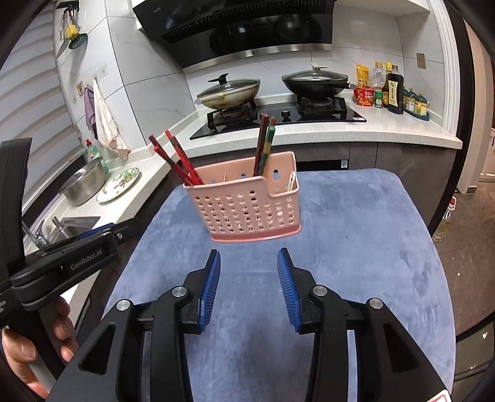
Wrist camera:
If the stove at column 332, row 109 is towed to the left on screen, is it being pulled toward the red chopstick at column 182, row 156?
yes
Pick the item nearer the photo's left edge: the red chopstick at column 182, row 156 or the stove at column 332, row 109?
the red chopstick
